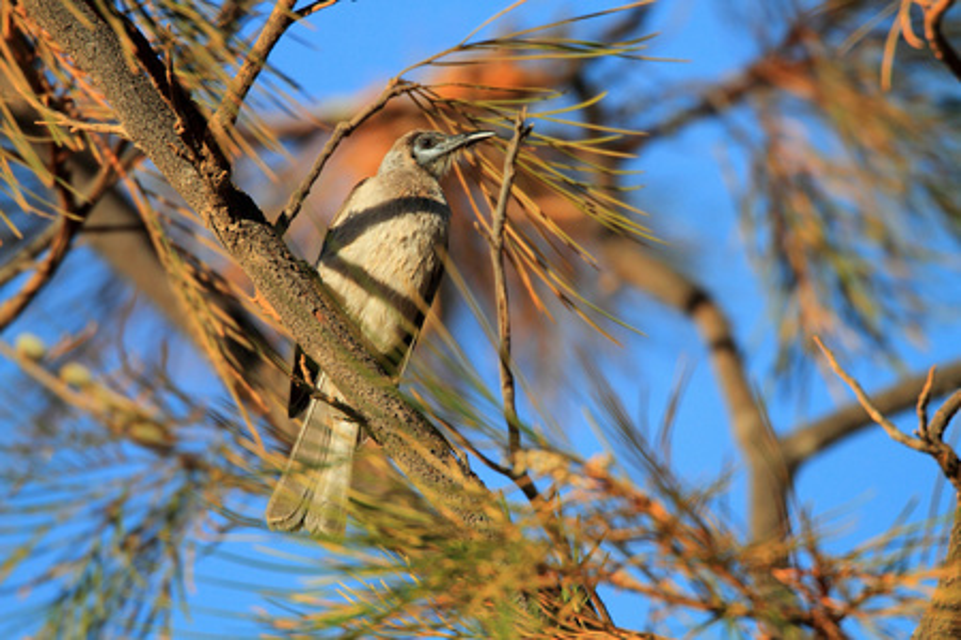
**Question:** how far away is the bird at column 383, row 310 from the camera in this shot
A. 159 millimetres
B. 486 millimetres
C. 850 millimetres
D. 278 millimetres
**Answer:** C.

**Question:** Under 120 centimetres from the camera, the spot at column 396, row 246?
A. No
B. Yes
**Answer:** B.

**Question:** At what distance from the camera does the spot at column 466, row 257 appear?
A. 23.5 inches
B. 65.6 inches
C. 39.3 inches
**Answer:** C.

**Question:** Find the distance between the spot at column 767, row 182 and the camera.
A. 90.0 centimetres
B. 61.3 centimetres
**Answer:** A.

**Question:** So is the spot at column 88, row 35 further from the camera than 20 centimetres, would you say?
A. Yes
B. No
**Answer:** A.

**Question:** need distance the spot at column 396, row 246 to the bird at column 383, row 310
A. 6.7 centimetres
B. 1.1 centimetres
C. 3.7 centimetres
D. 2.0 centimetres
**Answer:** C.

